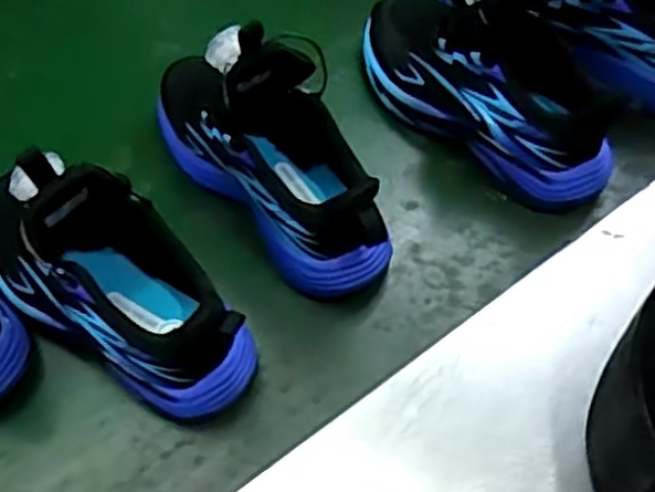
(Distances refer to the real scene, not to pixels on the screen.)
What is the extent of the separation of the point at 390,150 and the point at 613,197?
0.502ft

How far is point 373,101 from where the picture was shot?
0.594 meters

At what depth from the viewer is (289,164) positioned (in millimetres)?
533

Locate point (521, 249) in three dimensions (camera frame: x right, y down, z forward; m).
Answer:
(0.127, 0.002, 0.537)

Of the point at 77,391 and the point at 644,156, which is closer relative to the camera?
the point at 77,391

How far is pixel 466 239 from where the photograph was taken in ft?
1.764

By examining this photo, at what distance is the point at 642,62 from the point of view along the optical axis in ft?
1.824

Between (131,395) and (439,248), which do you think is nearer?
(131,395)

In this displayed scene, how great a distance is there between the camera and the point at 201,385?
44.5 centimetres

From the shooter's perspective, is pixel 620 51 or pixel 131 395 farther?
pixel 620 51

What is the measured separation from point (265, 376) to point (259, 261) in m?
0.080

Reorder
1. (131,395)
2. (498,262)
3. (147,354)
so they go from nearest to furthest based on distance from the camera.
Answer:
(147,354) → (131,395) → (498,262)

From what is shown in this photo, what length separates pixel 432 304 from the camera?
1.677ft

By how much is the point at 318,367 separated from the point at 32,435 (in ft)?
0.570

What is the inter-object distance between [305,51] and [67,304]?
197 millimetres

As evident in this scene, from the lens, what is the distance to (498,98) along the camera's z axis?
51.6 cm

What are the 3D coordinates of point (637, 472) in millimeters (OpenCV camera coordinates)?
(143, 104, 383)

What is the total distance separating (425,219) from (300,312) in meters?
0.106

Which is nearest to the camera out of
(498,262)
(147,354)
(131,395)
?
(147,354)

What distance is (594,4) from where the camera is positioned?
54.2cm

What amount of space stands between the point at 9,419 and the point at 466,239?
306mm

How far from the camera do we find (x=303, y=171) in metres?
0.532

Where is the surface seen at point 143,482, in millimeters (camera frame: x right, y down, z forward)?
(-104, 133, 455)
